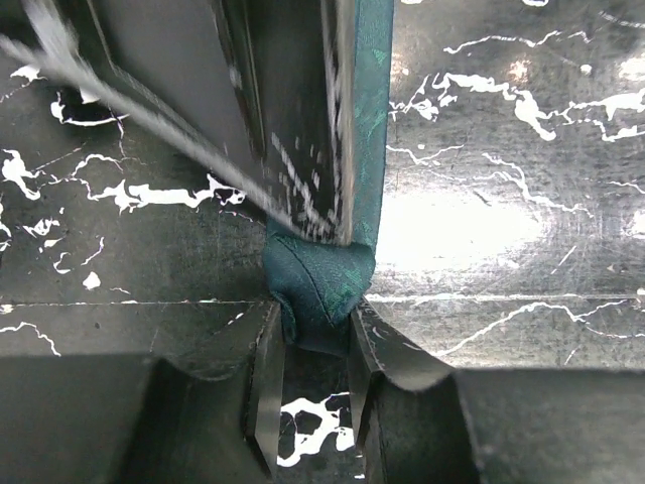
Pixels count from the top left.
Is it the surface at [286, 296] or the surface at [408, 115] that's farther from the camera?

the surface at [408, 115]

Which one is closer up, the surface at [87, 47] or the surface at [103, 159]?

the surface at [87, 47]

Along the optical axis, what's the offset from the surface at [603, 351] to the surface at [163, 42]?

-6.7 cm

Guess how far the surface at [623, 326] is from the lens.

15.4 cm

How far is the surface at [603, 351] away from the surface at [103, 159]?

21.4 cm

